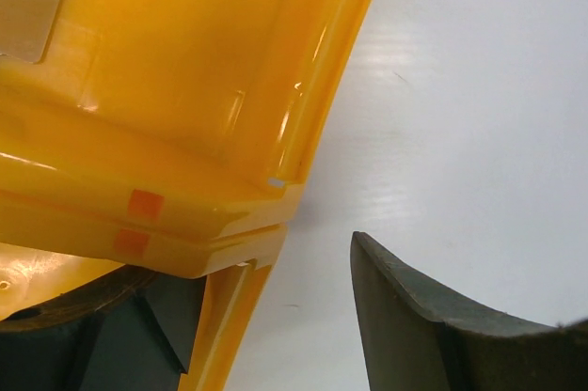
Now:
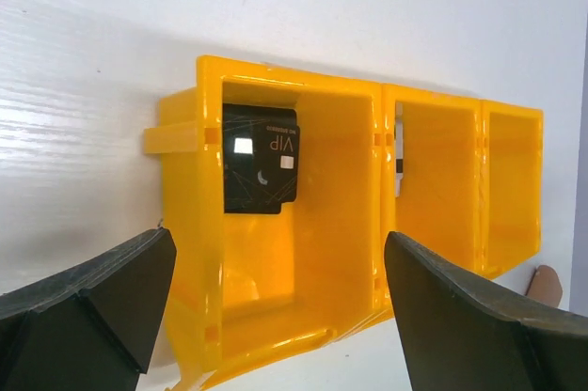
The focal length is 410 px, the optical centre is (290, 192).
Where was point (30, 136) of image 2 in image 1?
out of view
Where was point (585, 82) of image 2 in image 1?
out of view
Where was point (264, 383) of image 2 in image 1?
out of view
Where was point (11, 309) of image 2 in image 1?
on the gripper
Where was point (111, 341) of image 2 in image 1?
on the gripper
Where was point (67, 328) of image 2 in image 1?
on the gripper
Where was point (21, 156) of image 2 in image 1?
out of view
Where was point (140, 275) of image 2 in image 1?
on the gripper
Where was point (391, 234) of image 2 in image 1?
on the gripper
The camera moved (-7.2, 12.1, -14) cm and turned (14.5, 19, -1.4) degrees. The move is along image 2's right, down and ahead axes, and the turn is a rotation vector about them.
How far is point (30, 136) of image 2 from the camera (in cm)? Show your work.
Same point in image 1: out of view, so can't triangulate
Depth: about 20.1 cm
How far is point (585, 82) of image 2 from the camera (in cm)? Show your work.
Same point in image 1: out of view, so can't triangulate
Depth: about 70.5 cm
